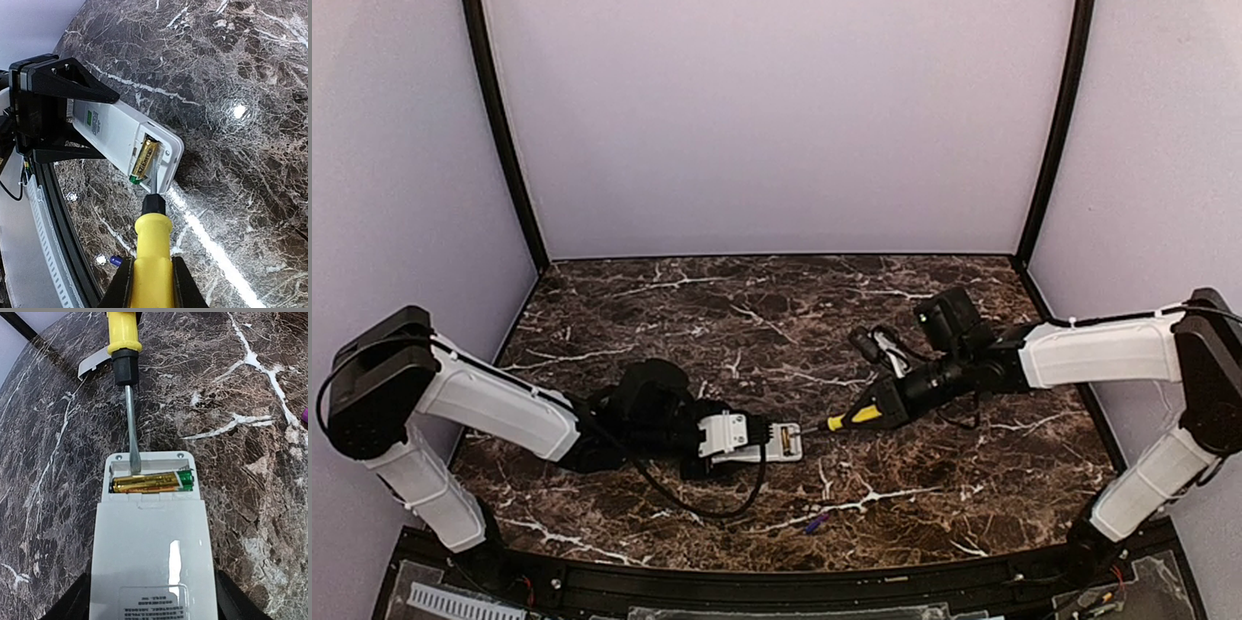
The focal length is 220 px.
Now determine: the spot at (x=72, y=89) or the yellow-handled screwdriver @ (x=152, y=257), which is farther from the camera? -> the spot at (x=72, y=89)
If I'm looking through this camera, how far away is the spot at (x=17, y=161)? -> 54.9 cm
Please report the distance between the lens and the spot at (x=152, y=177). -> 17.7 cm
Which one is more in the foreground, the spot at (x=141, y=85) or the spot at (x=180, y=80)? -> the spot at (x=180, y=80)
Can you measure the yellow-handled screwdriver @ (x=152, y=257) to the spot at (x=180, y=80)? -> 18.7 cm
